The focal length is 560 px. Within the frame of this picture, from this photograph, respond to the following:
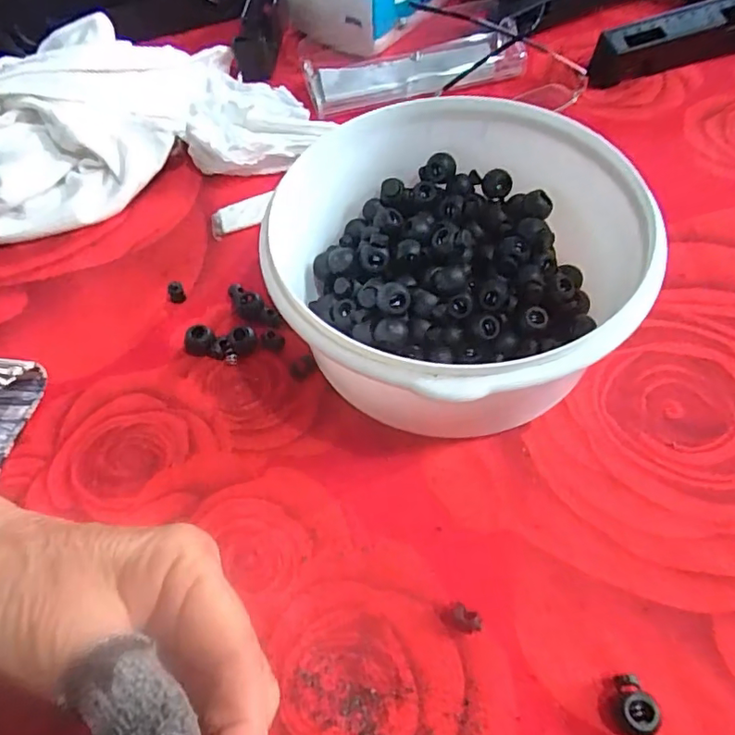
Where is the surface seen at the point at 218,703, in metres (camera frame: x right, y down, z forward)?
(-0.042, 0.096, 0.159)

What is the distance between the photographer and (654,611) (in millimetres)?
218

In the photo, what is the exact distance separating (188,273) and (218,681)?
0.758ft

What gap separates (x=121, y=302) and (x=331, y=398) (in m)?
0.14

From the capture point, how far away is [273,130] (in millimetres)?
354

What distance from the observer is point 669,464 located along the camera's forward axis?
0.811ft

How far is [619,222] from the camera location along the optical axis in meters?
0.27

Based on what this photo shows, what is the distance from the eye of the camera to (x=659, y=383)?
0.27 metres

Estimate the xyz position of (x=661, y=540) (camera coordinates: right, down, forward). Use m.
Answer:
(0.122, 0.072, 0.232)

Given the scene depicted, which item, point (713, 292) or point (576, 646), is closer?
point (576, 646)

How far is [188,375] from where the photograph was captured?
0.29 metres

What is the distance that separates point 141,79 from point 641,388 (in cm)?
35.8

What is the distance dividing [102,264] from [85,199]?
4.5 centimetres

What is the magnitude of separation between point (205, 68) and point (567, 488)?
364 millimetres

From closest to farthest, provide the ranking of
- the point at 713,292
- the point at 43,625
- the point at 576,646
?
the point at 43,625, the point at 576,646, the point at 713,292

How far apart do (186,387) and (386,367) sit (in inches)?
5.27

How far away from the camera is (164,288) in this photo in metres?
0.32

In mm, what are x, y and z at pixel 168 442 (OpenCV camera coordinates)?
(-97, 36, 271)

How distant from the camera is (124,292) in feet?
1.06

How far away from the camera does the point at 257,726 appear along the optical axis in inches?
6.19

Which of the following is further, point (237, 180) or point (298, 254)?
point (237, 180)

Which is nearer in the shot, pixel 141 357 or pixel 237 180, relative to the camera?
pixel 141 357

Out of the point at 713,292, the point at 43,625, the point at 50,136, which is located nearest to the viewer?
the point at 43,625
